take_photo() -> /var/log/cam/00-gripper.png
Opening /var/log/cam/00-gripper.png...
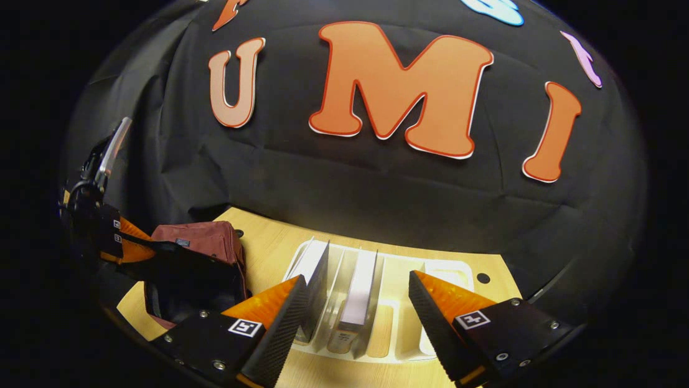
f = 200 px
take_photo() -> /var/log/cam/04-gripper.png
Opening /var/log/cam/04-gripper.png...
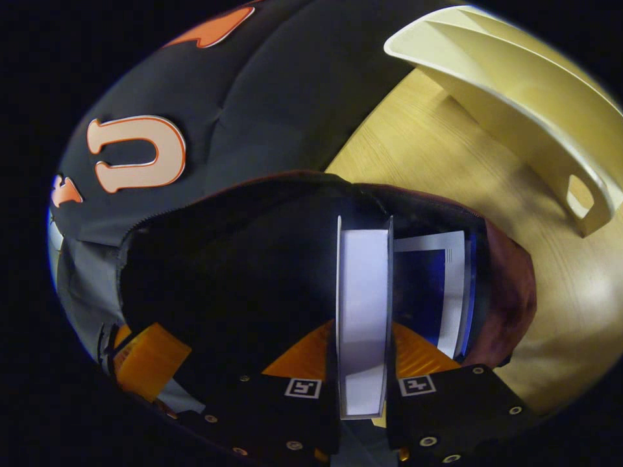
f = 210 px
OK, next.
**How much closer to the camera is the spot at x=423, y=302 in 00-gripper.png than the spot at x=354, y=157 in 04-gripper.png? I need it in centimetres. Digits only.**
36.3

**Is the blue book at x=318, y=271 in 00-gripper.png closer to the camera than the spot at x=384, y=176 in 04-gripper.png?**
Yes

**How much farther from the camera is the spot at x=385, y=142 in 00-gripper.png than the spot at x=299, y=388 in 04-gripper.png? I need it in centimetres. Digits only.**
34.1

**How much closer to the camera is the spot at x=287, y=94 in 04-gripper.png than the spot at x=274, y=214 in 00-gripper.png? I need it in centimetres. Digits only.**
37.3

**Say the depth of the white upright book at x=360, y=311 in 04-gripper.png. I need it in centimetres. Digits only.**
10.7

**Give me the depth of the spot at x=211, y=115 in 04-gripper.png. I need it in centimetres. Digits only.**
30.2

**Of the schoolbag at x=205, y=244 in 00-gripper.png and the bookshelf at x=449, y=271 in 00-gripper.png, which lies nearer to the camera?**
bookshelf

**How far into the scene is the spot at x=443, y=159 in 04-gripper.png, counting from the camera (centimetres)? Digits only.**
24.5

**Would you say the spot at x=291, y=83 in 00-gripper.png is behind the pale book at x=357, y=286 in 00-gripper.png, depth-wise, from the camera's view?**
Yes

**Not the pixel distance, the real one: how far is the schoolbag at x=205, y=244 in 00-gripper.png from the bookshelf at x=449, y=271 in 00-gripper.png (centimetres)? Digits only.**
56.0

